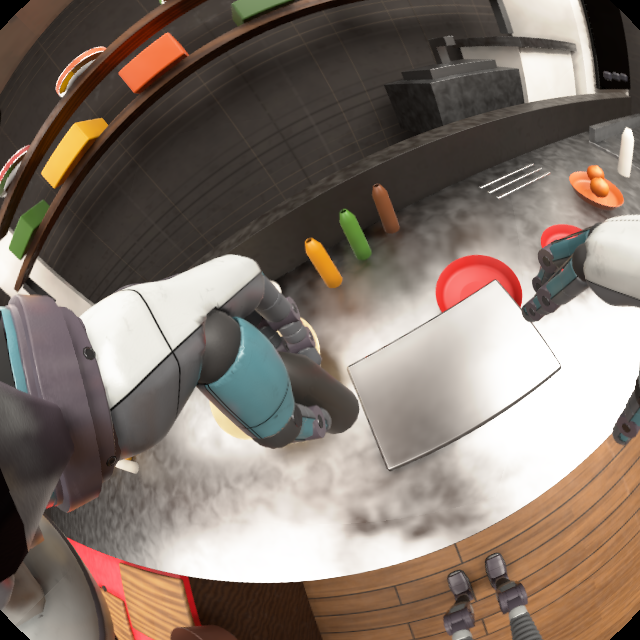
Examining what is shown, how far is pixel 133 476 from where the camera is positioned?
0.75 meters

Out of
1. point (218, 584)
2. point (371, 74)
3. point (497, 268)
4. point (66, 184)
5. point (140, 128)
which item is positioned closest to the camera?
point (497, 268)

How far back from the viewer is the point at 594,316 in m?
0.38

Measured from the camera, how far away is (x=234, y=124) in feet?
4.11

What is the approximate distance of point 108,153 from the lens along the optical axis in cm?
105.8

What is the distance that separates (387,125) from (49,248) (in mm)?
2859

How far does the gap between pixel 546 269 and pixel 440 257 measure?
58.1 centimetres

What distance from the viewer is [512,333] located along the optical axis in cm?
43.7

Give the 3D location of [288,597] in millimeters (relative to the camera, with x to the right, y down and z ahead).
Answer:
(-169, 1487, 812)

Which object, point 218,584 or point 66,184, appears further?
point 66,184

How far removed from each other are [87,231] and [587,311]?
269.8cm

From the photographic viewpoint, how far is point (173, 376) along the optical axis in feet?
0.23

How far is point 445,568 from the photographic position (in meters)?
0.77

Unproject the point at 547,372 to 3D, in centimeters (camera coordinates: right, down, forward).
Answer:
(44.7, 10.3, 36.6)

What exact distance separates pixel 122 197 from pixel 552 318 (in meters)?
2.29

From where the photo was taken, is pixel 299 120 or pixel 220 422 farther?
pixel 299 120

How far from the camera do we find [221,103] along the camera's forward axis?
1.12 metres

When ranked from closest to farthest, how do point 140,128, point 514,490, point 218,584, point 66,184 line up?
point 514,490, point 218,584, point 66,184, point 140,128

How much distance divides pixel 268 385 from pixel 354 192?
0.85 m

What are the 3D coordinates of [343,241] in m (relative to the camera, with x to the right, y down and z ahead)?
(0.087, -0.291, 0.933)

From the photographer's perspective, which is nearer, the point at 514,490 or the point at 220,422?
the point at 514,490

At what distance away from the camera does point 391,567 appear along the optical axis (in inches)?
34.81

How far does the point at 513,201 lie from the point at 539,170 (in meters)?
0.24
